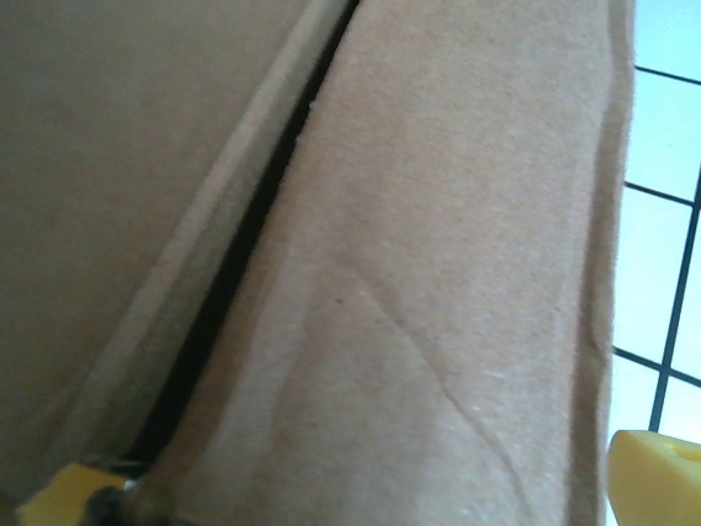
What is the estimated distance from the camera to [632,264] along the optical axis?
0.787 feet

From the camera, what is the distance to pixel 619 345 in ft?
0.719

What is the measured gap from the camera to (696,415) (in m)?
0.201

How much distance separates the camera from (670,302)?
0.749ft

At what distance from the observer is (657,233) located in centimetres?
24.8

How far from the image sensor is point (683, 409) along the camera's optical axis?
20.2 centimetres

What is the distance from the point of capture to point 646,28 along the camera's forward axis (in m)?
0.332

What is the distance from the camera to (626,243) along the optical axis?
0.808 feet

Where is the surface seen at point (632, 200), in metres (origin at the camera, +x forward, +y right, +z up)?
(0.260, 0.152, 0.034)

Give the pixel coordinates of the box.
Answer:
(457,261)

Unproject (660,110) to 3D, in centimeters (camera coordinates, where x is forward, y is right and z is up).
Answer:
(29.3, 18.8, 9.2)

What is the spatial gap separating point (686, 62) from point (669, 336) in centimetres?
20.1
